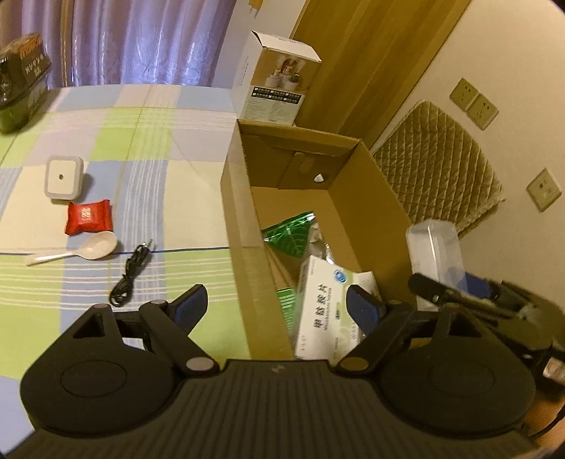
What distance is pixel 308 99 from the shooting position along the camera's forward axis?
2.356 feet

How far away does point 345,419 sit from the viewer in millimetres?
42

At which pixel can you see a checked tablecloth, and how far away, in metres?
(148,170), 0.389 metres

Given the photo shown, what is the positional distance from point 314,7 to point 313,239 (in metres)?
0.56

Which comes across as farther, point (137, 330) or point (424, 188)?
point (424, 188)

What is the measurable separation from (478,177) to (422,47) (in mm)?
454

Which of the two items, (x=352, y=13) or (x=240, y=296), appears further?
(x=352, y=13)

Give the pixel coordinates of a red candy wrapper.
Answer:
(88, 221)

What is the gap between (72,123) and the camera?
381 millimetres

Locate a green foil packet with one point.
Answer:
[291,235]

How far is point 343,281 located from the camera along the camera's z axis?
11.68 inches

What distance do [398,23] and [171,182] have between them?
735mm

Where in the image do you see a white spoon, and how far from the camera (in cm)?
[88, 249], 27.8 cm

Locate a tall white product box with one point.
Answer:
(277, 92)

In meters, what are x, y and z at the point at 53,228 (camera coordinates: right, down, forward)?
(-0.319, 0.004, 0.273)

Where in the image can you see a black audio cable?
(131, 275)

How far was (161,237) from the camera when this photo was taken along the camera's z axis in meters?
0.34

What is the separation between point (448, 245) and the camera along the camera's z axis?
0.21 metres

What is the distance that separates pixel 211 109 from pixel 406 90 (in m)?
0.68

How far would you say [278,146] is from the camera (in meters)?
0.38

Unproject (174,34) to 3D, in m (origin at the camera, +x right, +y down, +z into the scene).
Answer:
(-0.541, -0.998, 1.035)

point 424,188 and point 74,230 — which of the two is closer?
point 74,230

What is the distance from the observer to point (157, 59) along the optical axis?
1.12m
